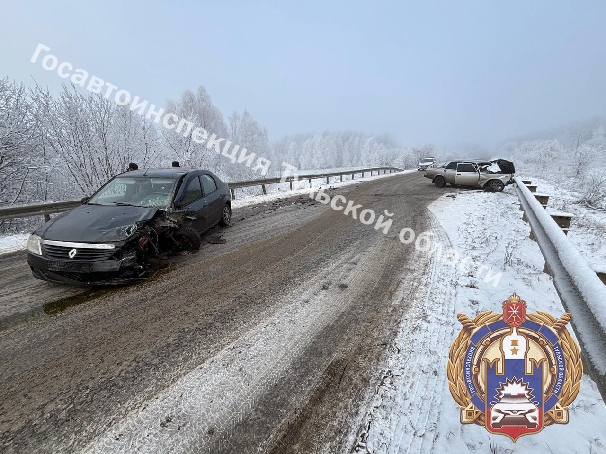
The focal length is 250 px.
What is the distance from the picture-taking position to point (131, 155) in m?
13.0

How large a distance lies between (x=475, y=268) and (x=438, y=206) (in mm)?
5785

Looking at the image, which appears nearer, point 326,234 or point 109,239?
point 109,239

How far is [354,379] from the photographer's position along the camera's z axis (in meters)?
2.01

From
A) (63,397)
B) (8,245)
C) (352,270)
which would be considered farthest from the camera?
(8,245)

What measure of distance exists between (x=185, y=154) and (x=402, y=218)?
14262 mm

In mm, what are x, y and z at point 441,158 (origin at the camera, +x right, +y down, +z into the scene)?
(43761, -21843, 79938)

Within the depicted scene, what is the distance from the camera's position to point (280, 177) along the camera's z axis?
47.7ft

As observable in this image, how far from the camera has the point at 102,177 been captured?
12.0 m

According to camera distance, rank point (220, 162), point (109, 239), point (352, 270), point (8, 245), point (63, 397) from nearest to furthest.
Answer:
point (63, 397)
point (109, 239)
point (352, 270)
point (8, 245)
point (220, 162)

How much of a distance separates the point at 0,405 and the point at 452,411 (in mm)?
3194

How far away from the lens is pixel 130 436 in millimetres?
1591

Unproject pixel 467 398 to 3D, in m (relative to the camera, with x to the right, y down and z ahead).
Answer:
(1.03, 1.07, 1.57)

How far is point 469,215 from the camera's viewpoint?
24.1 feet

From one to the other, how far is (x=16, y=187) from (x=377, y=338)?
13.9m

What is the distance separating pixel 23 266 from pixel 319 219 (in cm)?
612

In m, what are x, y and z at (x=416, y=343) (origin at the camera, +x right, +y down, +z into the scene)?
(1.07, 1.09, 2.37)

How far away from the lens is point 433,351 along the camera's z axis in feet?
7.40

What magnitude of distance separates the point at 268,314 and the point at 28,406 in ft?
6.28

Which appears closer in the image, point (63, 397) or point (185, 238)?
point (63, 397)

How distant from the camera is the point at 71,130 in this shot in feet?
36.6

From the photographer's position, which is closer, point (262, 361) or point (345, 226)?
point (262, 361)

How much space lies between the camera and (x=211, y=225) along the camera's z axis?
229 inches
